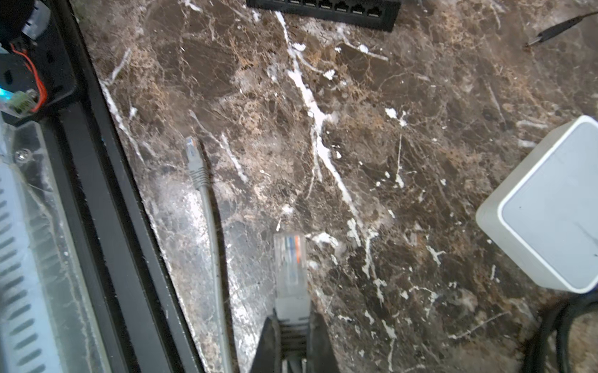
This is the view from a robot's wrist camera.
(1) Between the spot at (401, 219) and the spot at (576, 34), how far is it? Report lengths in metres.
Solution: I'd say 0.226 m.
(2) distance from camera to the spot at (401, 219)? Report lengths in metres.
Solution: I'd estimate 0.185 m.
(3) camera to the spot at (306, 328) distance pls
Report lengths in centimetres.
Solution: I'd estimate 8.6 cm.
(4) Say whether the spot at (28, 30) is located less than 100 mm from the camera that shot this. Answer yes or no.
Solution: no
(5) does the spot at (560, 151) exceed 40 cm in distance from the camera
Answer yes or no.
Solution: no
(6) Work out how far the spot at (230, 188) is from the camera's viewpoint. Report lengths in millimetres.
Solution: Roughly 196 mm.
